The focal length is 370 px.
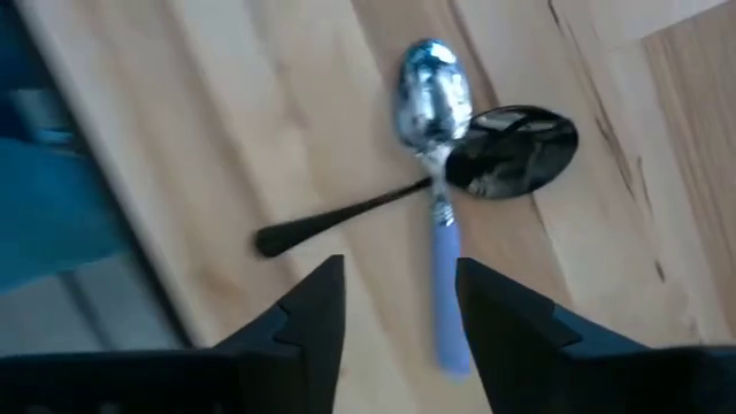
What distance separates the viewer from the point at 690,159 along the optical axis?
14.7 centimetres

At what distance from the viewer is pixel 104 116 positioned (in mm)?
227

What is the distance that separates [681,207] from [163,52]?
0.860 ft

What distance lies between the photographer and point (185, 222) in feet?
0.750

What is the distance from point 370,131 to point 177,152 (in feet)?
0.391

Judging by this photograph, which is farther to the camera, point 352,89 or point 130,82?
point 130,82

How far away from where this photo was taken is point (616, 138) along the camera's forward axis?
153mm

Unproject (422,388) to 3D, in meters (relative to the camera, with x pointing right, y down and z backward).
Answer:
(0.026, 0.101, -0.208)

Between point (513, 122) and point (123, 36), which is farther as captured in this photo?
point (123, 36)

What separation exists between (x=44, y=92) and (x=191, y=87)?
117 mm

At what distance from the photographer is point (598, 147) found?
156 mm

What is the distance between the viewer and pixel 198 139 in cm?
21.1

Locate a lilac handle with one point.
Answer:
(447, 276)

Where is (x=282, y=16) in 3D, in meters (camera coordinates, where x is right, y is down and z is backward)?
(-0.045, -0.093, -0.180)

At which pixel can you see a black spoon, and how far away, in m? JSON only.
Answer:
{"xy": [506, 150], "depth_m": 0.158}

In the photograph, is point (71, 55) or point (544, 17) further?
point (71, 55)

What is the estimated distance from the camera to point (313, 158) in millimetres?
194

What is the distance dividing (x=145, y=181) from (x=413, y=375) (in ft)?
0.651

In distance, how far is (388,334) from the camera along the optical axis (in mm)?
206
